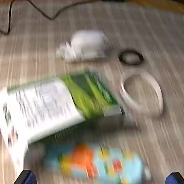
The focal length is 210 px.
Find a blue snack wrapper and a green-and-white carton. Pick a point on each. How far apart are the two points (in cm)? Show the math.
Blue snack wrapper: pixel (98, 167), depth ≈ 20.8 cm
Green-and-white carton: pixel (57, 109), depth ≈ 20.3 cm
Offset in the image plane ≈ 7.0 cm
Depth offset = 20.8 - 20.3 = 0.5 cm
Straight-line distance = √(offset in the image plane² + depth offset²) = √(7.0² + 0.5²) = 7.0 cm
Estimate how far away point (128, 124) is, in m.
0.251
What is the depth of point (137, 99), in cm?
27.5
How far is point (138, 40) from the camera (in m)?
0.349
